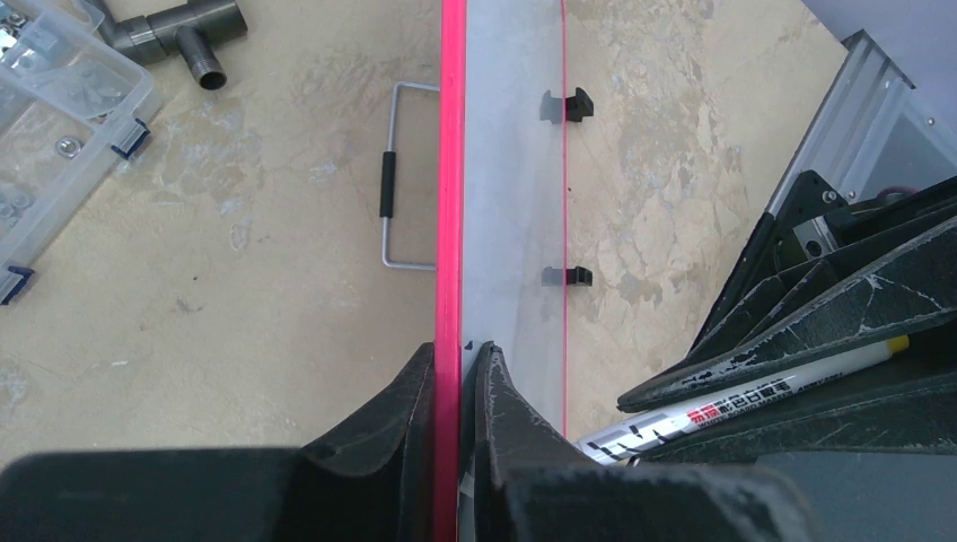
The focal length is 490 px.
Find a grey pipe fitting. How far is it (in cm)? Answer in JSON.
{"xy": [201, 23], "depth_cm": 33.7}
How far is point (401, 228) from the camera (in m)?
0.387
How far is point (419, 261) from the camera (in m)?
0.389
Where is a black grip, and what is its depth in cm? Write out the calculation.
Position in the image: (387, 194)
Opposite edges: (386, 217), (389, 152)
Size in the image = √((389 - 386)² + (217 - 152)²) = 65 px
True size ≈ 5.2 cm
Depth = focal length × true size / size in the image = 490 × 5.2 / 65 = 39.2 cm
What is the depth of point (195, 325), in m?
0.340
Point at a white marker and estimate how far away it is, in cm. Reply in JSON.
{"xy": [669, 422], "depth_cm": 14.1}
